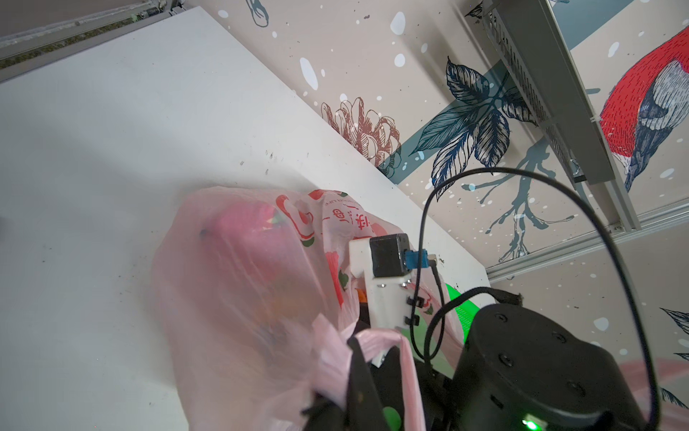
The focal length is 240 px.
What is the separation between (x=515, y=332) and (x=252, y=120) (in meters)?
0.44

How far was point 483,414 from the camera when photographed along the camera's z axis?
0.12 metres

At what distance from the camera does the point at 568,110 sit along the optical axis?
0.38 metres

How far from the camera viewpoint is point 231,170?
34.9 centimetres

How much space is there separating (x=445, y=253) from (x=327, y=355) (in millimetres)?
745

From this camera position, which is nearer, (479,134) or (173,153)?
(173,153)

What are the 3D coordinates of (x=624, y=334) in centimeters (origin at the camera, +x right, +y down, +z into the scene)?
(73.2, 30.2, 62.9)

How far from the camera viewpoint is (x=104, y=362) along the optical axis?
0.19 metres

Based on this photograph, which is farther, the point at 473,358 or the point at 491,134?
the point at 491,134

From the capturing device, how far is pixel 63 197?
215 mm

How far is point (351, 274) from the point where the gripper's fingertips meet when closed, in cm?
11.5

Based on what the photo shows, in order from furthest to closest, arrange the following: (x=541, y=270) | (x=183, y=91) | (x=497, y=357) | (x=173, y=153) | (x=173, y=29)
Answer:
(x=541, y=270)
(x=173, y=29)
(x=183, y=91)
(x=173, y=153)
(x=497, y=357)

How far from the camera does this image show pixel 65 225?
208 millimetres

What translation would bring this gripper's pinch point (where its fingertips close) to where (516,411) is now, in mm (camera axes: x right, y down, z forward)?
(76, 30, 10)

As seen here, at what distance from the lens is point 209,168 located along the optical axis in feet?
1.07

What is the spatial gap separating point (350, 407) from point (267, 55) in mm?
607

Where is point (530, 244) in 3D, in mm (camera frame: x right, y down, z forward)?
(653, 110, 845)

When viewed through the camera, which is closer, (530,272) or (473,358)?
(473,358)

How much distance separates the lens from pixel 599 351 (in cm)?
11.9

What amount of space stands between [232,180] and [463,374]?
32.9 centimetres

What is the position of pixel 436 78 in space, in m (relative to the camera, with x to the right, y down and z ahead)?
(0.206, -0.272, 0.534)

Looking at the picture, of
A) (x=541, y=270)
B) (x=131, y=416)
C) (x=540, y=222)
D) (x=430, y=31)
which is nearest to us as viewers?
(x=131, y=416)

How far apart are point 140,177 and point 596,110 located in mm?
859

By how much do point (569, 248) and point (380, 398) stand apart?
3.146ft

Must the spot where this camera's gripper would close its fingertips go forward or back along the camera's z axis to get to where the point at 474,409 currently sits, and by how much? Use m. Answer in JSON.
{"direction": "forward", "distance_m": 0.029}

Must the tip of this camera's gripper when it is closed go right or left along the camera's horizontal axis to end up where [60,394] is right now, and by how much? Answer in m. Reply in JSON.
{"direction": "left", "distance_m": 0.197}

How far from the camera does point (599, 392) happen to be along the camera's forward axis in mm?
102
